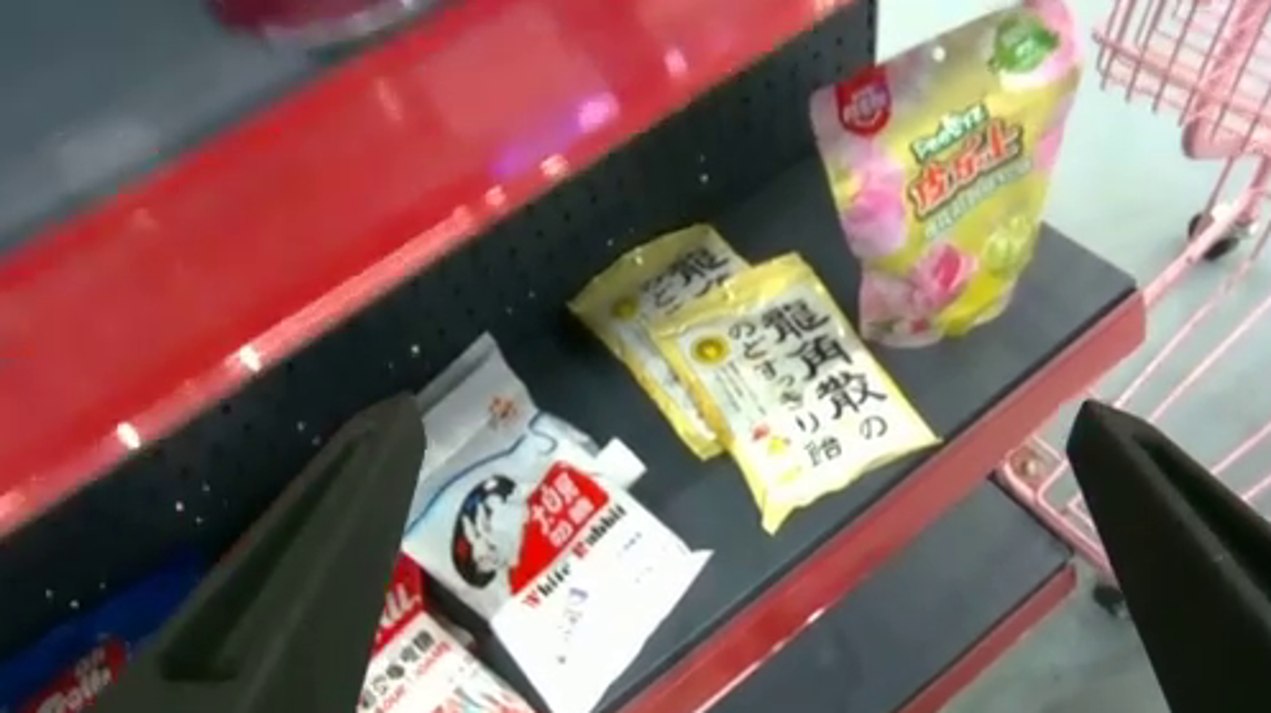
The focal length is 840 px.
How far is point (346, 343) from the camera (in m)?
0.581
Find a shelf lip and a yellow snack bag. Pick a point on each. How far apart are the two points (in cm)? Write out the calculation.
Shelf lip: at (118, 323), depth ≈ 16.0 cm
Yellow snack bag: at (806, 410), depth ≈ 57.1 cm
Difference in the image plane ≈ 19.0 cm
Depth difference = 57.1 - 16.0 = 41.1 cm
Total distance = √(difference in the image plane² + depth difference²) = √(19.0² + 41.1²) = 45.3 cm
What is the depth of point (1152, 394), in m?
1.099
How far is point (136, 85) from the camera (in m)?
0.164
